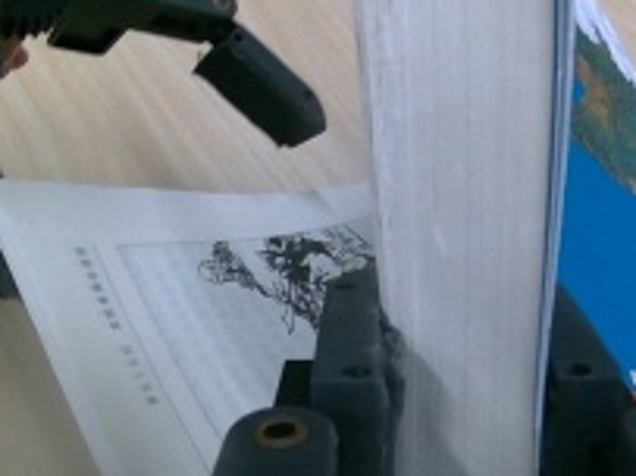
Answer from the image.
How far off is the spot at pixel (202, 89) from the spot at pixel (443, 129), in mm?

278 mm.

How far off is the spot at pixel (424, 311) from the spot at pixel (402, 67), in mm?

29 mm.

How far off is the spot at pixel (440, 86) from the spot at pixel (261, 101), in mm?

154 mm.

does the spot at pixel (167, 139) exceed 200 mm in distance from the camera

Yes.

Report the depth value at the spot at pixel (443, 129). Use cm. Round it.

8 cm.

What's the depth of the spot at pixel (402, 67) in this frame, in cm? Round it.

8 cm.

